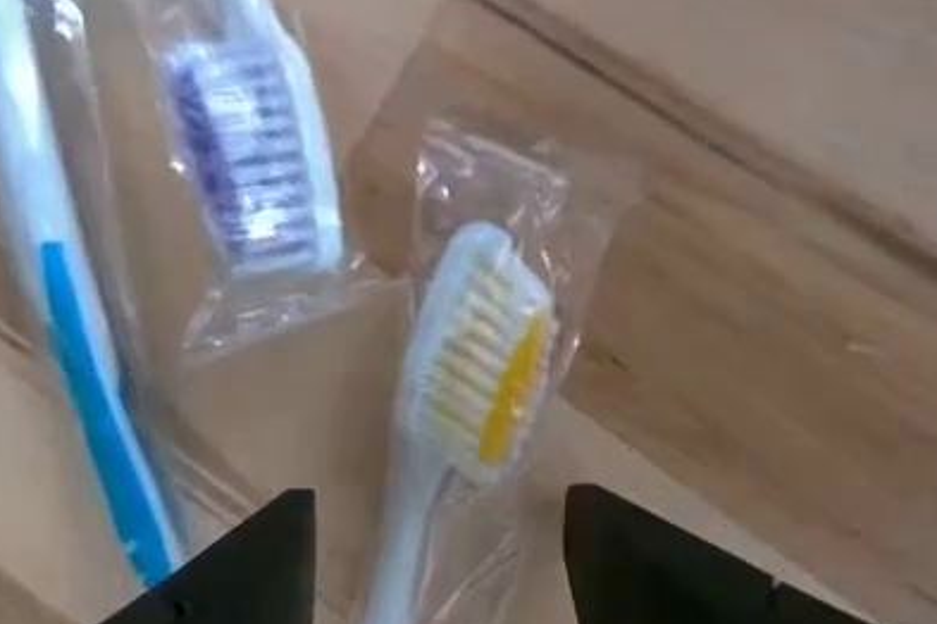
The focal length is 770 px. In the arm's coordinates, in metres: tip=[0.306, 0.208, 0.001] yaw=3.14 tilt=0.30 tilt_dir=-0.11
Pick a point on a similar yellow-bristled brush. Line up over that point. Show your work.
Similar yellow-bristled brush: at (451, 439)
Spot straight below the gripper: (454, 510)
Offset right in the image: about 0.000 m
Offset up in the image: about 0.012 m
Image right, in the arm's axes = (cos(yaw), sin(yaw)) = (cos(3.14), sin(3.14)) = (-1.000, 0.002)
Image up, in the arm's axes = (-sin(yaw), cos(yaw)) = (-0.002, -1.000)
Move = offset right * image right + offset up * image up = 0.000 * (-1.000, 0.002) + 0.012 * (-0.002, -1.000) = (0.000, -0.012) m
New position = tip + move = (0.306, 0.208) + (0.000, -0.012) = (0.306, 0.196) m
Distance to move = sqrt(0.000^2 + (-0.012)^2) = 0.012 m
Lined up before the move (within 0.02 m)? 0.012 < 0.02, so yes
